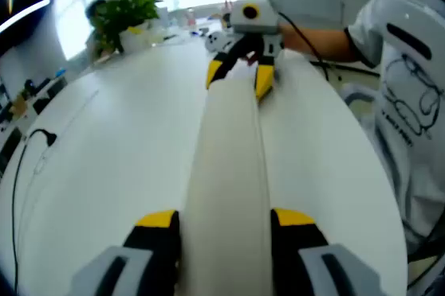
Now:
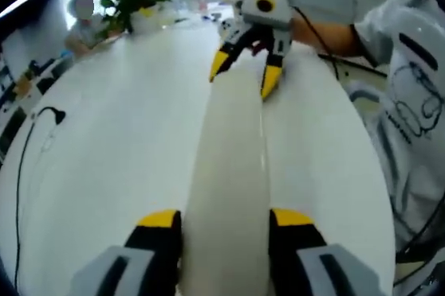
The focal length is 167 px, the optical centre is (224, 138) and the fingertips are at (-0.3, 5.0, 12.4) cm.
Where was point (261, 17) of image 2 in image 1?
[249, 25]
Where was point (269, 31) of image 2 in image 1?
[260, 38]
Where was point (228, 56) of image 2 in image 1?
[222, 64]
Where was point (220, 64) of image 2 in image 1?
[214, 72]
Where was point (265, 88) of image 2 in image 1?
[259, 88]
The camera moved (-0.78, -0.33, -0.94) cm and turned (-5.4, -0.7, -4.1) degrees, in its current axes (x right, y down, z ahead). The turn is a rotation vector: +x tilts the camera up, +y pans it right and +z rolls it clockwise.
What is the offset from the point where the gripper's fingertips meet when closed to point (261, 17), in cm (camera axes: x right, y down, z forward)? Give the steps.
In image 1: (249, 25)
Lens distortion: too large to triangulate
Estimated depth: about 19.6 cm
Right of the camera: about 5.4 cm
Down from the camera: about -18.1 cm
Offset = (right, down, depth) - fingertips = (5.4, -18.1, 19.6) - (-0.3, 5.0, 12.4) = (5.7, -23.1, 7.2) cm
Would closing now pinch that exact spot? no
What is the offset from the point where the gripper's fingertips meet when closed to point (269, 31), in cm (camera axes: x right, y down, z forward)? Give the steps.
In image 1: (260, 38)
Lens distortion: too large to triangulate
Estimated depth: about 22.2 cm
Right of the camera: about 7.3 cm
Down from the camera: about -17.3 cm
Offset = (right, down, depth) - fingertips = (7.3, -17.3, 22.2) - (-0.3, 5.0, 12.4) = (7.6, -22.3, 9.8) cm
Would closing now pinch that exact spot? no
